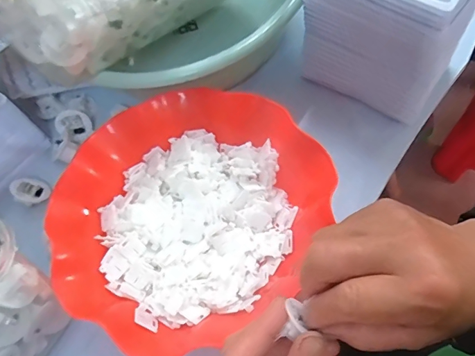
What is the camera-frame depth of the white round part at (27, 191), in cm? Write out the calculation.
Opposite edges: (9, 191), (51, 191)
Actual size across the line of sight ≈ 4.1 cm
Size in pixels = 51 - 9 = 42 px
Focal length ≈ 420 px
Distance from the camera = focal length * actual size / size in pixels = 420 * 4.1 / 42 = 41.0 cm
